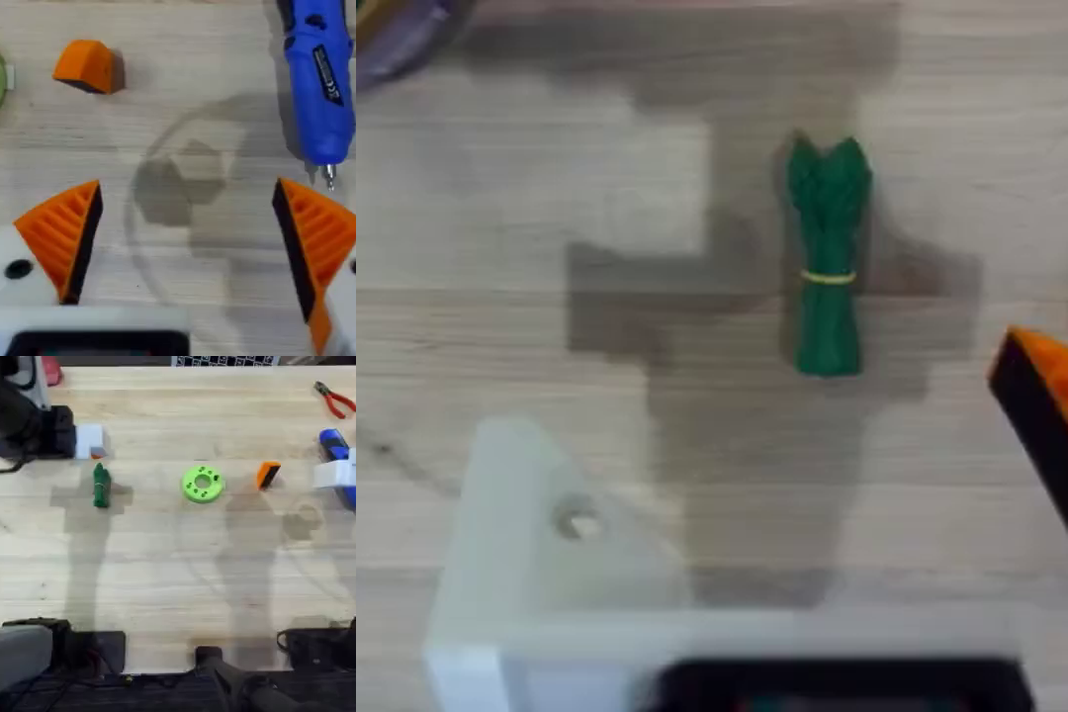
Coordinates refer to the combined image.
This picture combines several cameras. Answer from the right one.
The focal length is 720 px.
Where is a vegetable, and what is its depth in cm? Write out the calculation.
Pixel: (829, 252)
Edges: (828, 149), (828, 376)
Span in pixels = 376 - 149 = 227 px
Physical span ≈ 9.6 cm
Distance from the camera = focal length · physical span / span in pixels = 720 · 9.6 / 227 = 30.4 cm
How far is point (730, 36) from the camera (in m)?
0.30
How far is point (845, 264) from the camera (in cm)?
30.5
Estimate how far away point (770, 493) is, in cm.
33.8
